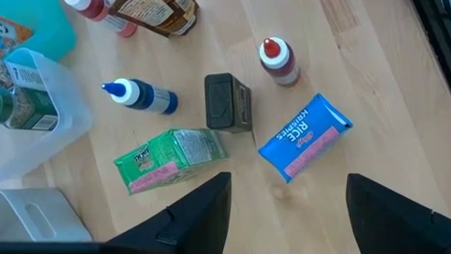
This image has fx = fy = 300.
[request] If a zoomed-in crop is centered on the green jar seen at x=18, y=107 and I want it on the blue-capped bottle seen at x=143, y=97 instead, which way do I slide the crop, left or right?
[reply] Right.
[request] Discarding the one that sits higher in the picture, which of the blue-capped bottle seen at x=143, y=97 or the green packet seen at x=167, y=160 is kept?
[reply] The green packet.
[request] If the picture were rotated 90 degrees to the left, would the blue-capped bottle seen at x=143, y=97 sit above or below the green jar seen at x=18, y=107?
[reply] Above.
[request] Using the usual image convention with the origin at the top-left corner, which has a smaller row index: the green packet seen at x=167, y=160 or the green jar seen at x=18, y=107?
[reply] The green jar.
